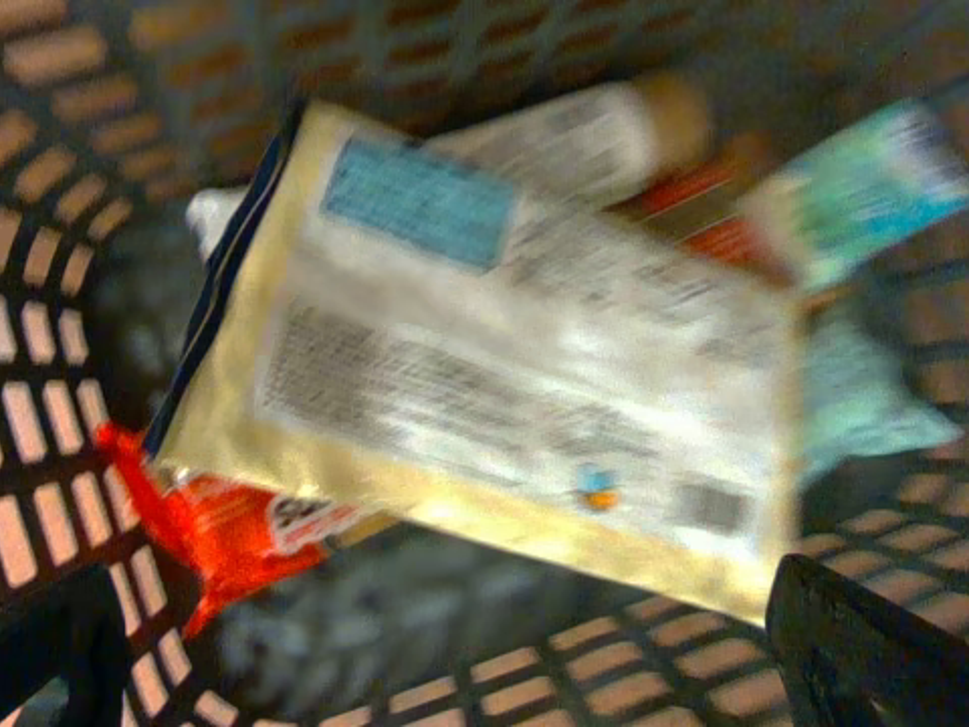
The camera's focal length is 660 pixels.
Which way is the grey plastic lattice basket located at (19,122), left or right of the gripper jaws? left
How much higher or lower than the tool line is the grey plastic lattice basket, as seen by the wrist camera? up: 5.2 cm
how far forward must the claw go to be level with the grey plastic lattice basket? around 13.6 cm
